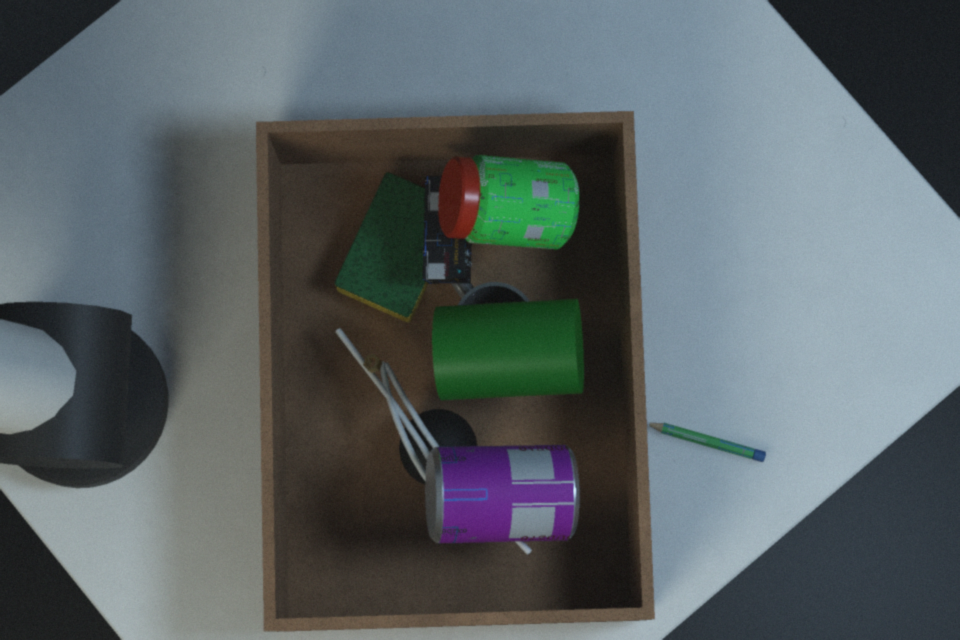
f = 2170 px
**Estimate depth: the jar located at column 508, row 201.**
Approx. 1.67 m

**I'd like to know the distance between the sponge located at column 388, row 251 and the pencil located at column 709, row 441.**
Approx. 0.31 m

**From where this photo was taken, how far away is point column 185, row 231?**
Approx. 1.83 m

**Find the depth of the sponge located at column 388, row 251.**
Approx. 1.79 m

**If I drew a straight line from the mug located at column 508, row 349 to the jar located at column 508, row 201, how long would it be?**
Approx. 0.12 m

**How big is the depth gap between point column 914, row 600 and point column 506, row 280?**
Approx. 0.70 m

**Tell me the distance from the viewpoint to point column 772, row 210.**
Approx. 1.83 m

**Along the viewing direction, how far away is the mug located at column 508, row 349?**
Approx. 1.65 m

